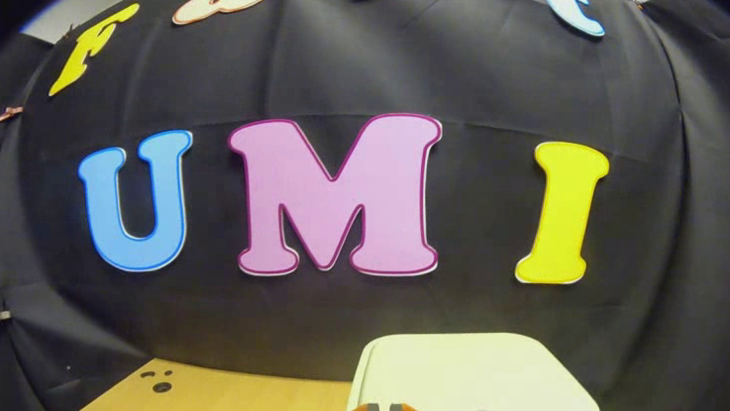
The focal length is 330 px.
If I'm looking through this camera, how far away is the spot at column 491, row 115, in centimetres? Answer in JSON. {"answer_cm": 48.7}
Camera distance of the spot at column 488, row 286, in centimetres? Answer in JSON. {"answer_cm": 52.4}
Where along the depth axis is the spot at column 549, row 129, counting from the camera, in centimetres? Answer in JSON. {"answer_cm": 47.7}
Depth reading at the spot at column 113, row 338, in centimetres? Answer in JSON. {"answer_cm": 63.2}
Estimate the real-world distance between the spot at column 113, row 338 and the spot at column 631, row 296. [centimetres] Answer in JSON. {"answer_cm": 135.2}
More than 20 centimeters between the camera and the spot at column 212, row 75? Answer in JSON. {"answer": true}
